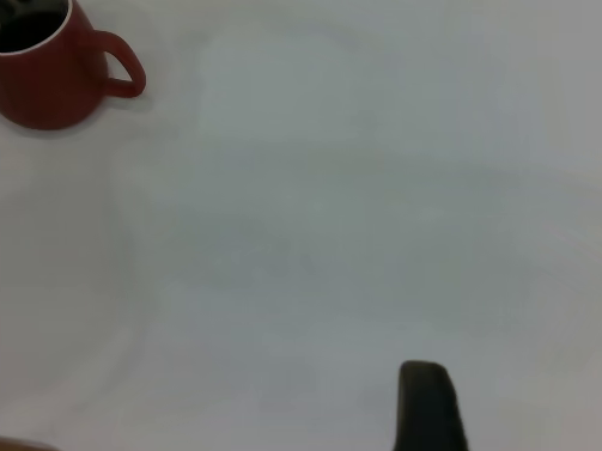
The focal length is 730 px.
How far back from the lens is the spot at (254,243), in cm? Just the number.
53.8
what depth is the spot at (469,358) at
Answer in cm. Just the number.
49.4
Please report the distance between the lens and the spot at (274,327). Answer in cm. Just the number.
50.7
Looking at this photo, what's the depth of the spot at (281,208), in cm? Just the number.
55.3
